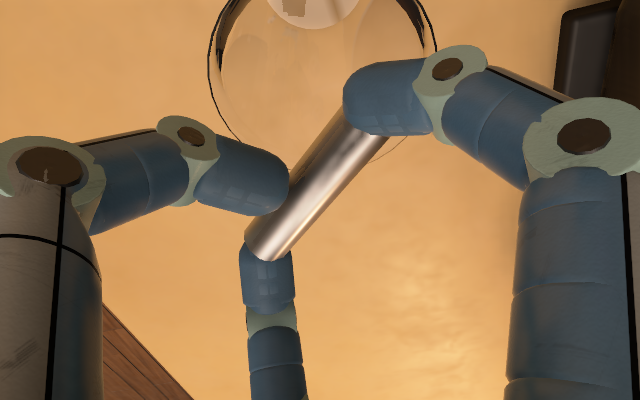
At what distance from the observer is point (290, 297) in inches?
5.64

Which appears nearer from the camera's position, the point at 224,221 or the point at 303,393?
the point at 303,393

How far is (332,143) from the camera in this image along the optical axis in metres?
0.114

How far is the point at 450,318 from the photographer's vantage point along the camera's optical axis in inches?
19.28

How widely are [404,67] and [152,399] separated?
288.2cm

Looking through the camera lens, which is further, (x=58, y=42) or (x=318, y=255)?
(x=318, y=255)

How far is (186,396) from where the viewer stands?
2.503m

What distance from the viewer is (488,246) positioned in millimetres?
415

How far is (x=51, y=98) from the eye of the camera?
0.991ft

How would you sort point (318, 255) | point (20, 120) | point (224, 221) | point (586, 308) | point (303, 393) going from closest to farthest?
point (586, 308), point (303, 393), point (20, 120), point (224, 221), point (318, 255)

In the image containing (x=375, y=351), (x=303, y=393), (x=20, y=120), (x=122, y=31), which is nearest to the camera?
(x=303, y=393)

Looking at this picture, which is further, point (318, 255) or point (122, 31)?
point (318, 255)

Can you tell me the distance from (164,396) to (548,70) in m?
2.740

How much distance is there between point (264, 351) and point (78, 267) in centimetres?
8.3

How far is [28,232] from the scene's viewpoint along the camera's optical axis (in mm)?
62

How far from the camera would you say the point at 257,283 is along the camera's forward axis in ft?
0.454

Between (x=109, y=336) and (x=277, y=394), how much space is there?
2.294 m

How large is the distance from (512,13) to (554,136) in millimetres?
249

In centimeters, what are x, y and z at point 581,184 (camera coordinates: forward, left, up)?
(6.2, -3.8, 0.2)

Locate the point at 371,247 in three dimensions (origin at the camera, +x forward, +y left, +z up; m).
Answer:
(0.410, -0.050, -0.046)

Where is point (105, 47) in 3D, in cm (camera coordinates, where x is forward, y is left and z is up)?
(28.1, 14.1, 10.1)

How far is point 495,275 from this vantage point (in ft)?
1.454

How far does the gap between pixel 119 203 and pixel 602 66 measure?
31.8 cm
